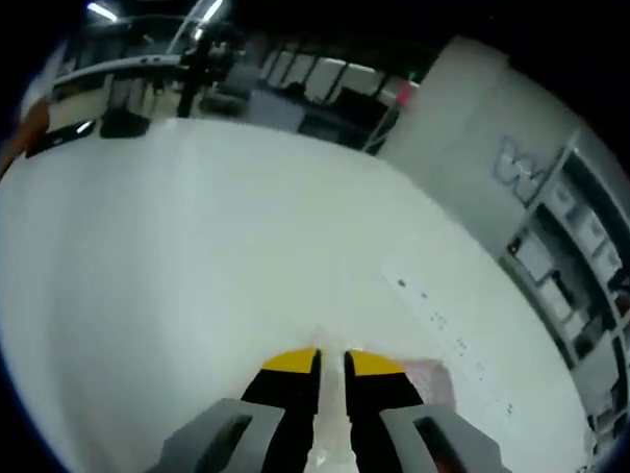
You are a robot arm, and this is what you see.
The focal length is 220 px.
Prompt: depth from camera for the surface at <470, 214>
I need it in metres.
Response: Somewhere near 1.862 metres.

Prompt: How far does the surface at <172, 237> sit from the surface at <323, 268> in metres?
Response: It comes to 0.134 metres.

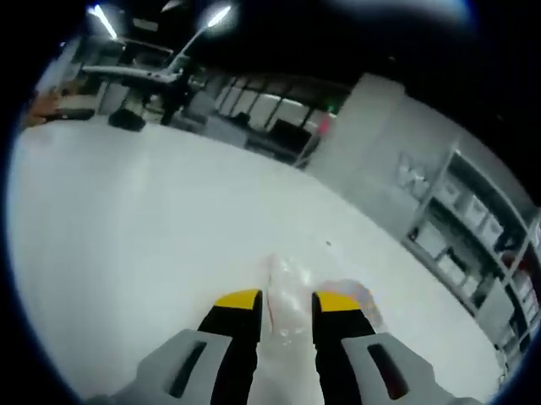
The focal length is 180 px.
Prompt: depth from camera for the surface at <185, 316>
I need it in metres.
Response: Somewhere near 0.081 metres.

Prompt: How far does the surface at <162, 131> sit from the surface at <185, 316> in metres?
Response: It comes to 0.451 metres.

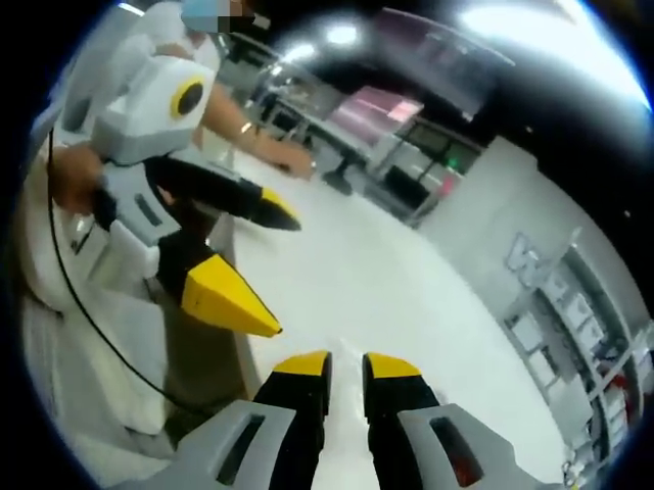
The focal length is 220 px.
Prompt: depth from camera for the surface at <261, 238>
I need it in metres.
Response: Somewhere near 0.194 metres.

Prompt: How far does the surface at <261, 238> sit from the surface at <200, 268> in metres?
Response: It comes to 0.115 metres.

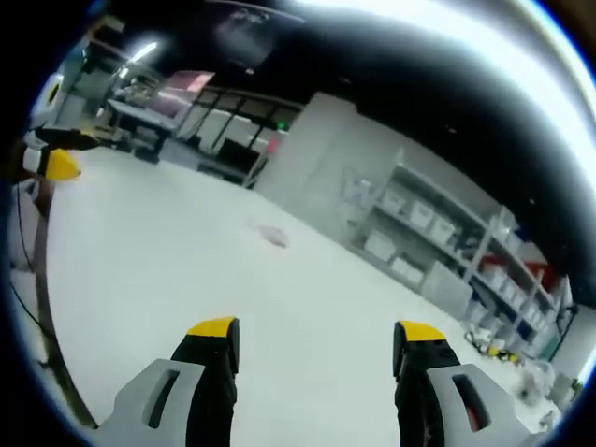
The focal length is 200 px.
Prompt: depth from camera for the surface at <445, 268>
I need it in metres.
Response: Somewhere near 1.025 metres.

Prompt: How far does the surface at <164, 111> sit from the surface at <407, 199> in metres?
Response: It comes to 2.826 metres.

